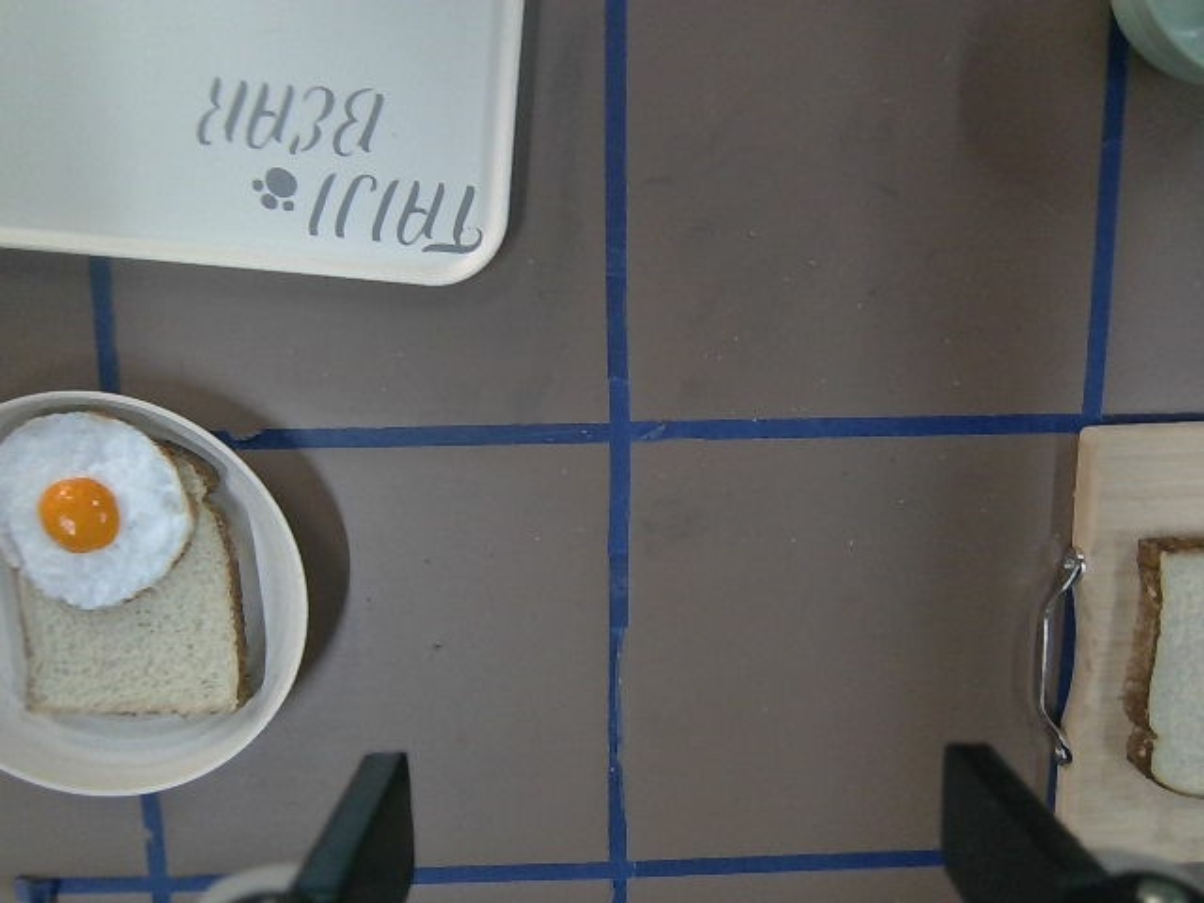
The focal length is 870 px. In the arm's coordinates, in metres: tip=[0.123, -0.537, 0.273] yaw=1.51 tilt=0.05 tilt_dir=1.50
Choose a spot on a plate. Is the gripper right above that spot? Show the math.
Plate: at (78, 753)
Going straight down, the gripper lands at: (603, 505)
Gap right in the image ≈ -0.266 m
Gap up in the image ≈ -0.118 m
Image right, in the arm's axes = (cos(yaw), sin(yaw)) = (cos(1.51), sin(1.51)) = (0.061, 0.998)
Image up, in the arm's axes = (-sin(yaw), cos(yaw)) = (-0.998, 0.061)
Move = gap right × image right + gap up × image up = -0.266 × (0.061, 0.998) + (-0.118) × (-0.998, 0.061) = (0.102, -0.273) m
Goal = tip + move = (0.123, -0.537) + (0.102, -0.273) = (0.225, -0.810) m
Length of the move = √(0.102² + (-0.273)²) = 0.291 m
Lined up (within 0.02 m)? 0.291 ≥ 0.02, so no
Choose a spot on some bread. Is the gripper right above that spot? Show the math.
Bread: at (1163, 685)
Going straight down, the gripper lands at: (603, 505)
Gap right in the image ≈ 0.274 m
Gap up in the image ≈ -0.093 m
Image right, in the arm's axes = (cos(yaw), sin(yaw)) = (cos(1.51), sin(1.51)) = (0.061, 0.998)
Image up, in the arm's axes = (-sin(yaw), cos(yaw)) = (-0.998, 0.061)
Move = gap right × image right + gap up × image up = 0.274 × (0.061, 0.998) + (-0.093) × (-0.998, 0.061) = (0.110, 0.268) m
Goal = tip + move = (0.123, -0.537) + (0.110, 0.268) = (0.233, -0.269) m
Length of the move = √(0.110² + 0.268²) = 0.290 m
Lined up (within 0.02 m)? 0.290 ≥ 0.02, so no
